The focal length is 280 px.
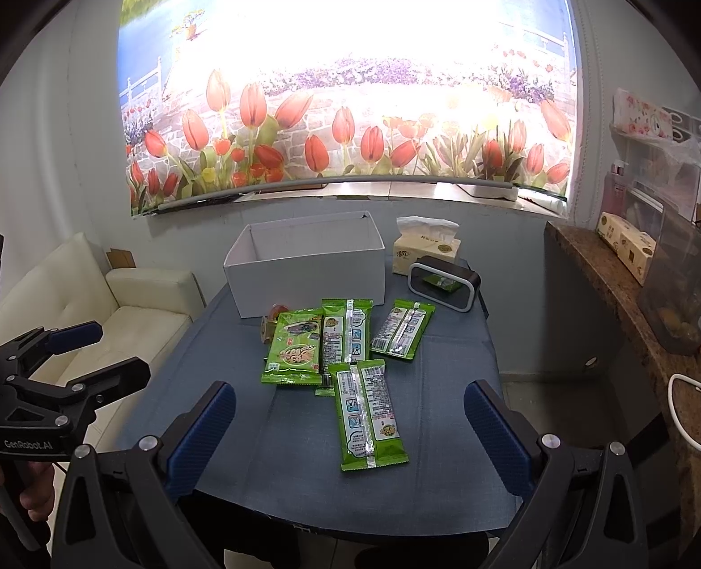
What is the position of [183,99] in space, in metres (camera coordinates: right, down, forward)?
(-0.478, -0.553, 0.553)

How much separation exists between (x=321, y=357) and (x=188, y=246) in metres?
0.815

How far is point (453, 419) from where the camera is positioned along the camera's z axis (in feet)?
1.024

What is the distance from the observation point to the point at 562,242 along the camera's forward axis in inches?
21.25

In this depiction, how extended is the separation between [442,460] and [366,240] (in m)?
0.508

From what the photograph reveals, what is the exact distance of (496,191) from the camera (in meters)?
0.687

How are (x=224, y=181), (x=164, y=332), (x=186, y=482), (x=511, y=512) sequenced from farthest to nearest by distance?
(x=164, y=332)
(x=224, y=181)
(x=511, y=512)
(x=186, y=482)

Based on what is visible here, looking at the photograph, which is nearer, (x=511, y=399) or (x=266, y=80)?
(x=266, y=80)

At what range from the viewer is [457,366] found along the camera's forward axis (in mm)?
386

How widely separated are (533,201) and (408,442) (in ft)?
2.601

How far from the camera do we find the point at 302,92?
1.829 ft

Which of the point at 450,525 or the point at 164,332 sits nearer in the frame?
the point at 450,525

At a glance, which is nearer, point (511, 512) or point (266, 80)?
point (511, 512)

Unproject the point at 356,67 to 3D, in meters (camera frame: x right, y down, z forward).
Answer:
(0.016, -0.526, 0.509)

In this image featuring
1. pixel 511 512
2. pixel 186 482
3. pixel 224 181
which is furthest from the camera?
pixel 224 181

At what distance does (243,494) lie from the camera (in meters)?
0.236

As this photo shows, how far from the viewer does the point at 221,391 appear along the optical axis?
0.093 m

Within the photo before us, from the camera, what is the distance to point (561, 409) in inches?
32.40

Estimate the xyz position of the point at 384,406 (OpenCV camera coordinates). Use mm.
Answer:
(42, 150, 316)

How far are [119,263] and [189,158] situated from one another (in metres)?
0.840

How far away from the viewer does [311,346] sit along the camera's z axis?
0.376m

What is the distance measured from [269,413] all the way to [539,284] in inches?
33.22

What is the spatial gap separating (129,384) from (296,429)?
25.5 centimetres
